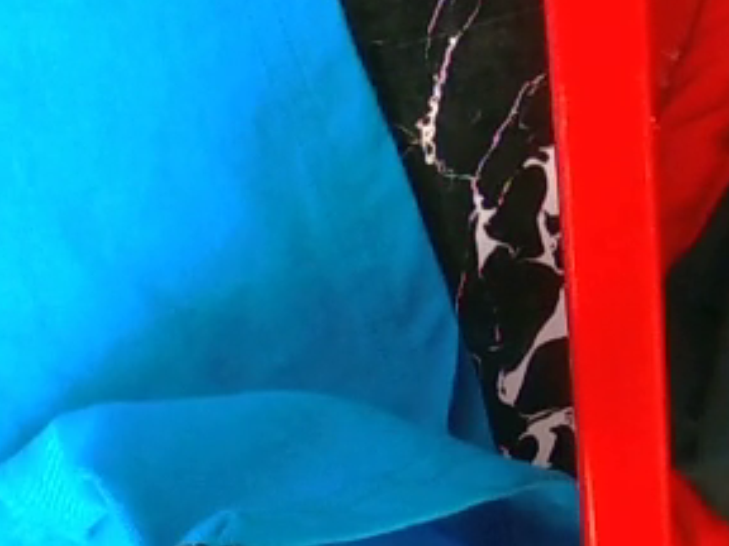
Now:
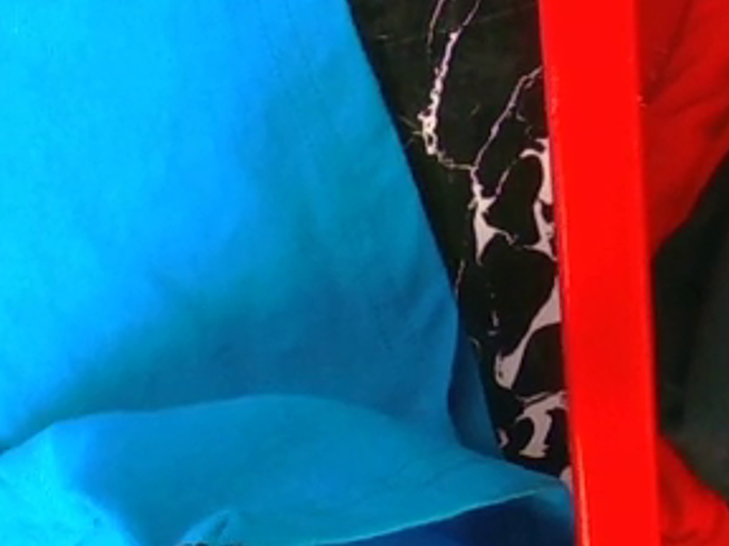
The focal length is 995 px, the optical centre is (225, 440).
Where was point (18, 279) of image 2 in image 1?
[3, 294]
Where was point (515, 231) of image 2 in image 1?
[517, 243]
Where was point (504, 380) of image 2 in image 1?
[507, 397]
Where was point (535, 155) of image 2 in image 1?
[538, 165]
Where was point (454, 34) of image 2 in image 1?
[453, 38]
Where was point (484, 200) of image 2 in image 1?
[486, 212]
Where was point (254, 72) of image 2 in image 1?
[245, 78]
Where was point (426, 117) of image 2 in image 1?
[425, 125]
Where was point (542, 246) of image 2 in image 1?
[546, 259]
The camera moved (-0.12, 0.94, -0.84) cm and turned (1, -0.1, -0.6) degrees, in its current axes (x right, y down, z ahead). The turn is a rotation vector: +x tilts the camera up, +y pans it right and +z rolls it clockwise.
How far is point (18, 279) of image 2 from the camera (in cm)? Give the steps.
Match in image 1: (3, 294)
Lens distortion: small
Without the rotation = (3, 294) rotated by (-1, 0.1, 0.6) degrees = (7, 309)
Parallax in y = 309 - 279 = 30 px
Pixels from centre = 309 - 440 = -131 px
Depth = (focal length * move down - pixels from centre * move ahead) / parallax = (995 * 0.94 - (-131) * (-0.84)) / 30 = (935.3 - 110.04) / 30 = 825.26 / 30 = 27.5 cm
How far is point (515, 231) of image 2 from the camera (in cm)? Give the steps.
Match in image 1: (517, 243)
Lens distortion: small
Without the rotation = (517, 243) rotated by (-1, 0.1, 0.6) degrees = (520, 264)
Parallax in y = 264 - 231 = 33 px
Pixels from centre = 264 - 440 = -176 px
Depth = (focal length * move down - pixels from centre * move ahead) / parallax = (995 * 0.94 - (-176) * (-0.84)) / 33 = (935.3 - 147.84) / 33 = 787.46 / 33 = 23.9 cm
